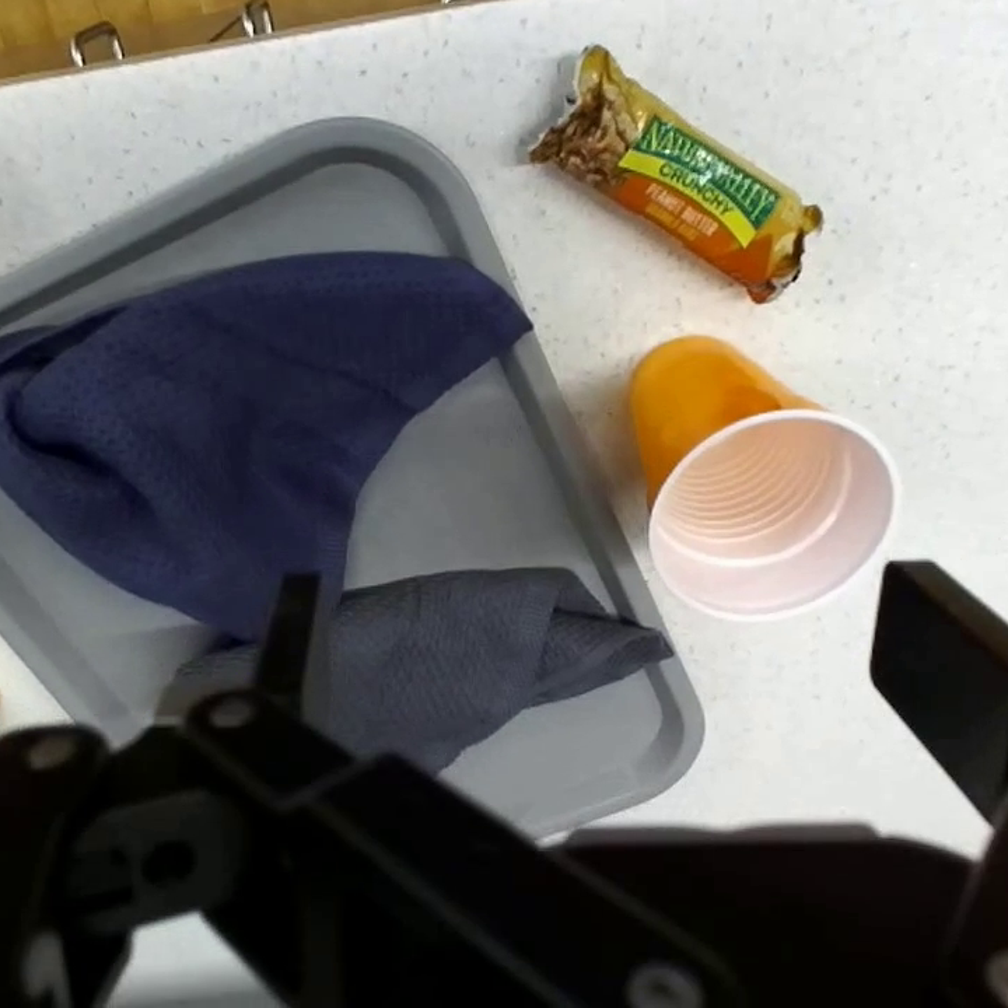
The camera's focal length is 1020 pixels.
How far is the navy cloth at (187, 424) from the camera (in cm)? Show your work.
Physical size: about 16.0 cm
Edges: (84, 564), (314, 255)
Size in the image = sqrt((314 - 84)^2 + (564 - 255)^2) = 385 px
Depth = focal length * physical size / size in the image = 1020 * 16.0 / 385 = 42.4 cm
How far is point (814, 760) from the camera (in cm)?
59.9
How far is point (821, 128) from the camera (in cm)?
42.2
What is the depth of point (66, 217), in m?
0.432
